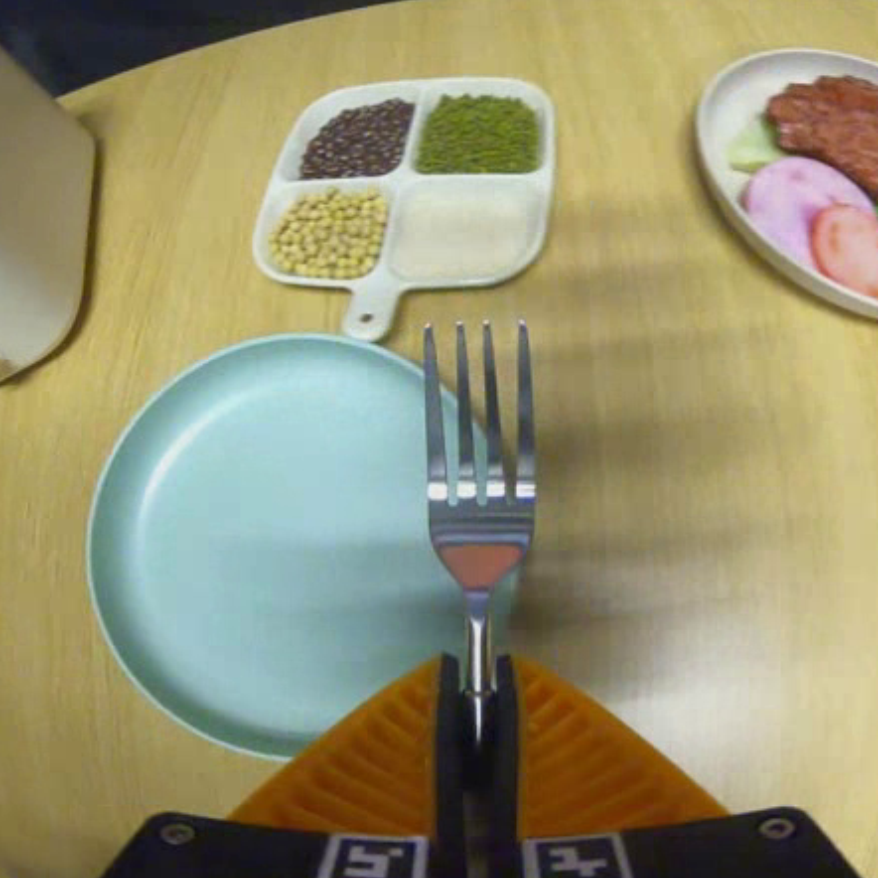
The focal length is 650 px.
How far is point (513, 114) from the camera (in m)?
0.350
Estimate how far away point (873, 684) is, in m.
0.220
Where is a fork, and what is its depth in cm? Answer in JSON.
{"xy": [467, 547], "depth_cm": 14.8}
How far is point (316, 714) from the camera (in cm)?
24.9
